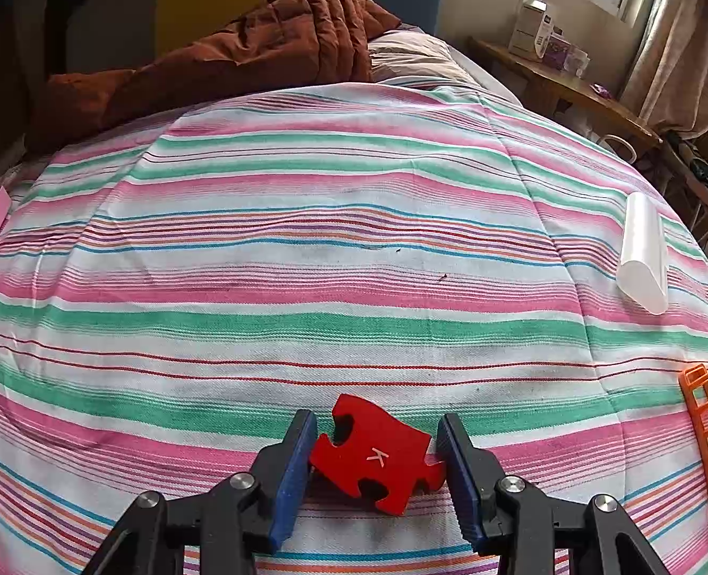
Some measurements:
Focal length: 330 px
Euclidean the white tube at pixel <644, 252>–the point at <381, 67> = 15.6 inches
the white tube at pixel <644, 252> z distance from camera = 6.6 inches
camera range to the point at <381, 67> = 15.2 inches
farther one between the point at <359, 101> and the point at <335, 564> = the point at <359, 101>
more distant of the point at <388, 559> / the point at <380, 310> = the point at <380, 310>
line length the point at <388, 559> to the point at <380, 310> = 4.2 inches
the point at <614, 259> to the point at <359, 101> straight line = 10.9 inches
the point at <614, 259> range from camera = 7.6 inches
